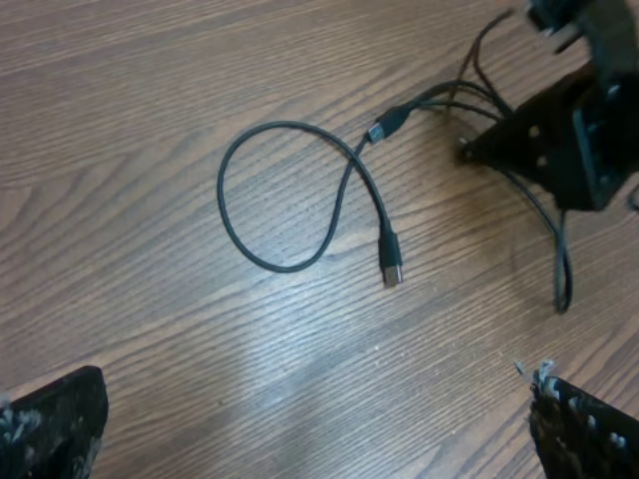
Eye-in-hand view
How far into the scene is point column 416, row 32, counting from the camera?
0.392 metres
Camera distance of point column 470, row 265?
0.340 metres
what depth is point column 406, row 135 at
0.362 metres
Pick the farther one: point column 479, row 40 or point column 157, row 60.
point column 479, row 40
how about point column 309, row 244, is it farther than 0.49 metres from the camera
no
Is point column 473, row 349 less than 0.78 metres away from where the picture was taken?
yes
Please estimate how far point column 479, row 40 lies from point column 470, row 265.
0.219 metres
